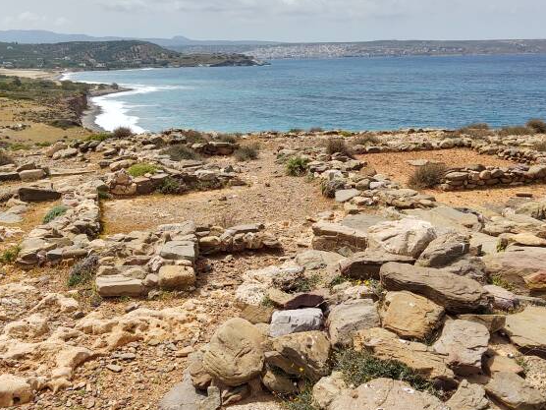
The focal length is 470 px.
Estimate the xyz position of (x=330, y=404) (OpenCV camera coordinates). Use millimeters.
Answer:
(497, 1734, 4213)

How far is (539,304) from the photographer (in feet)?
18.8

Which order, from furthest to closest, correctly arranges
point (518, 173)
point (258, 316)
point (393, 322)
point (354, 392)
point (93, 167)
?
point (93, 167), point (518, 173), point (258, 316), point (393, 322), point (354, 392)

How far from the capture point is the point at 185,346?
21.3 ft

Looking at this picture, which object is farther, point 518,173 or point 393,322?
point 518,173

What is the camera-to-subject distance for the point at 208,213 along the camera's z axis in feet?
41.6

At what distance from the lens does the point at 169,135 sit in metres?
24.3

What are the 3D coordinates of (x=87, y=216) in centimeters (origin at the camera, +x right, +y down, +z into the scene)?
(-456, 28, 1144)

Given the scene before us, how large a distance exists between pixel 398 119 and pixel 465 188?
37.4 m

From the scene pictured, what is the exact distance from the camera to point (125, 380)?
5.86 m

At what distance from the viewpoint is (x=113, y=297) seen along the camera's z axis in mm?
7899

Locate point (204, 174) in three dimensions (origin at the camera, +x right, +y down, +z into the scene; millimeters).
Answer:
(-2310, -1038, 15742)

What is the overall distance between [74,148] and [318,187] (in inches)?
534

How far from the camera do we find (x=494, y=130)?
3205cm

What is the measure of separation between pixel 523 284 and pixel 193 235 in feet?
19.5

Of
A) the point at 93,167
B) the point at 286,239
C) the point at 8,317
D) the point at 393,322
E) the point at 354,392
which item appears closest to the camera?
the point at 354,392

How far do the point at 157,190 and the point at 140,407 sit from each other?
33.6ft

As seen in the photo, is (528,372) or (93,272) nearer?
(528,372)

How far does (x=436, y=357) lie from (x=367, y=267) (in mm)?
2153

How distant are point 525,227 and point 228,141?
59.3 feet

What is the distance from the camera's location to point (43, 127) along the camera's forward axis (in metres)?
48.8

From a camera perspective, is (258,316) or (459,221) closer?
(258,316)

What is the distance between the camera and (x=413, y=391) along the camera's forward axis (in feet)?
13.0
